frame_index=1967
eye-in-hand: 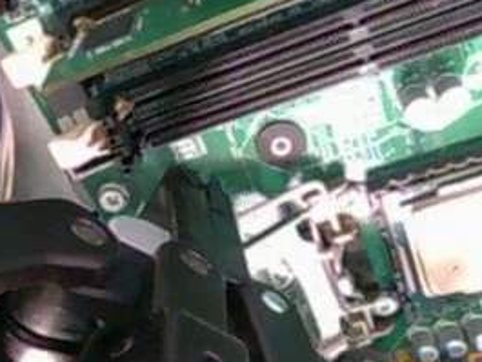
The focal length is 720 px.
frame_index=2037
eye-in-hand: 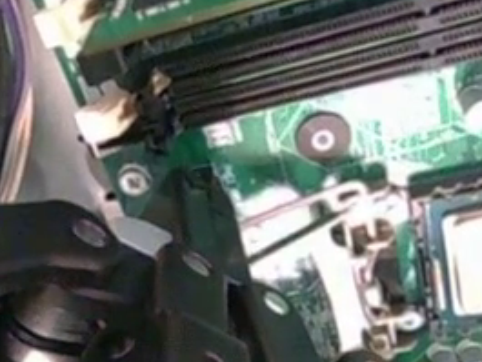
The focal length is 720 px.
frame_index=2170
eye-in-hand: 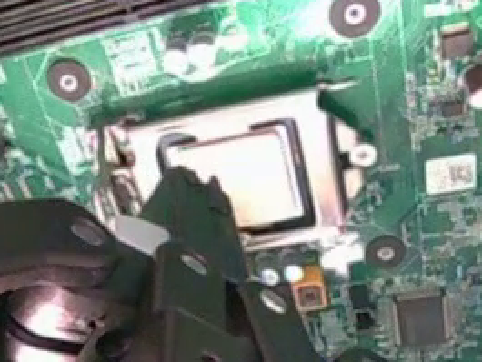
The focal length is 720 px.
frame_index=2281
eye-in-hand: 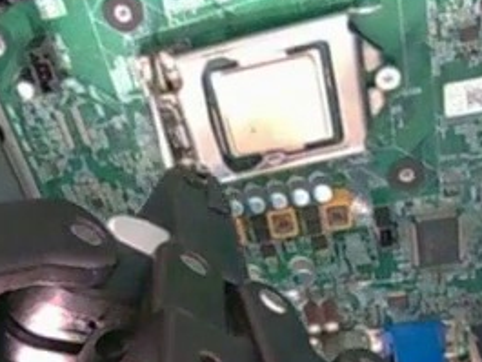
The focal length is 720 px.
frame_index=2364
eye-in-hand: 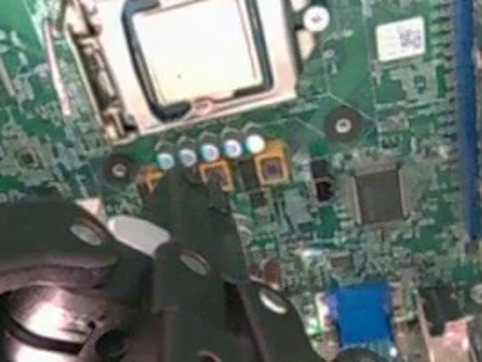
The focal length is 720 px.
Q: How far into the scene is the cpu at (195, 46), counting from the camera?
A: about 21.9 cm
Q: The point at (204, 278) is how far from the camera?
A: about 12.1 cm
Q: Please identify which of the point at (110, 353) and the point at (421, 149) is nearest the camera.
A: the point at (110, 353)
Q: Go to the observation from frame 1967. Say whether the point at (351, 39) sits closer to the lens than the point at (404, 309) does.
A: yes
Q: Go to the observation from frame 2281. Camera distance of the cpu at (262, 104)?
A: about 23.0 cm
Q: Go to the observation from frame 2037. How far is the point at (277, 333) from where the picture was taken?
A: about 11.7 cm
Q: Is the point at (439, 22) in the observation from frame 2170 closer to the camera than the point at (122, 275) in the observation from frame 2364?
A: no
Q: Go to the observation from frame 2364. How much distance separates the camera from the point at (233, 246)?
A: about 14.7 cm
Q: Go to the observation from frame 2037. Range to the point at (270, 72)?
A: about 15.1 cm
